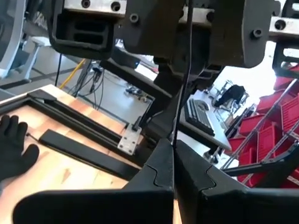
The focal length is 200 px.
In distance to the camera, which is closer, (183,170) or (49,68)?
(183,170)

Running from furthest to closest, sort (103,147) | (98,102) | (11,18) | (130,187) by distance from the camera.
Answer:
(98,102) → (11,18) → (103,147) → (130,187)

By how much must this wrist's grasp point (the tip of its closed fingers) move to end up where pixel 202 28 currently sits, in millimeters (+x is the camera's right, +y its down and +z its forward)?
(17, -68, 6)

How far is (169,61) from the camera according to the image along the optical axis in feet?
0.404

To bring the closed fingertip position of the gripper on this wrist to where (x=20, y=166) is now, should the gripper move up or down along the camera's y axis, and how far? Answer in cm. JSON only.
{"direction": "down", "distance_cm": 8.7}

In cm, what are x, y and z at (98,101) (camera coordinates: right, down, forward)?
(-66.2, -14.2, 266.5)

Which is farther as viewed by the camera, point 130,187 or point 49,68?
point 49,68

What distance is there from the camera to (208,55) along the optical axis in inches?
4.78

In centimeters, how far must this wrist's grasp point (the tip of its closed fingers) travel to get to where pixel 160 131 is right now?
43.0

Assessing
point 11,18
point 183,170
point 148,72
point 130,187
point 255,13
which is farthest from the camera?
point 11,18

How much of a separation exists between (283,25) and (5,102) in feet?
1.933

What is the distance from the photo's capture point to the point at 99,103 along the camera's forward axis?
2.635m

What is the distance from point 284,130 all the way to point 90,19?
2036 mm

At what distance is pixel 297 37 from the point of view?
0.388 feet

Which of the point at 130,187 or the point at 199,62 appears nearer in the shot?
the point at 130,187

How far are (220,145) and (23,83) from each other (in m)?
2.071

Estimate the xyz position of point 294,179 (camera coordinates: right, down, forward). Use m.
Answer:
(1.336, 0.623, 1.799)

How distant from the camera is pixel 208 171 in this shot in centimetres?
6.7

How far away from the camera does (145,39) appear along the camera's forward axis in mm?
116

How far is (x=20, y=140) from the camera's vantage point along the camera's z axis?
438 millimetres

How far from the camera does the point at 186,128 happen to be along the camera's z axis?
0.932 m

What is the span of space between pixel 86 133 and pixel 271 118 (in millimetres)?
2080

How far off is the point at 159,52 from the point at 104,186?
42.1cm

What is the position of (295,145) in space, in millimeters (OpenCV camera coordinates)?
(401, 93, 539)

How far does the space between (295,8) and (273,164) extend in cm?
55.3

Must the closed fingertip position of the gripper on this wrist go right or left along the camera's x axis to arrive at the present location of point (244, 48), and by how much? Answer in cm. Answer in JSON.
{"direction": "right", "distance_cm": 3.8}

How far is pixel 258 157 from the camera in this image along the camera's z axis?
1.827m
